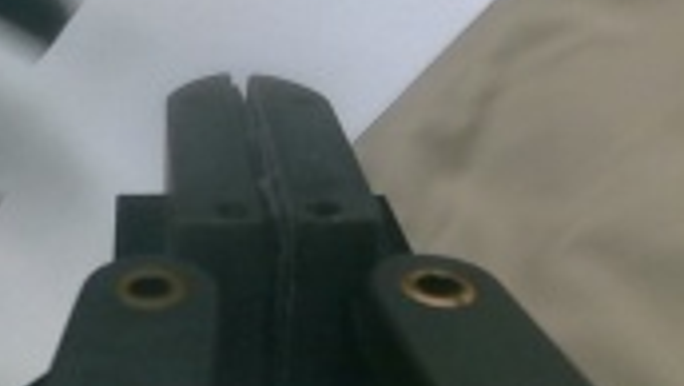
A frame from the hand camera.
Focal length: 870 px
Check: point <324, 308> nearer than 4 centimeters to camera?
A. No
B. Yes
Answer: A
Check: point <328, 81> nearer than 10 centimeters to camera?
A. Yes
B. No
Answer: B
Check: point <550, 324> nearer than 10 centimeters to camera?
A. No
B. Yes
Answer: A
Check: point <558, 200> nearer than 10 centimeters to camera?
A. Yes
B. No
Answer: B
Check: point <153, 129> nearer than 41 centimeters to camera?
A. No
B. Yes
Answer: B
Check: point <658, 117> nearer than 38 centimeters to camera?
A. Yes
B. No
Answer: A
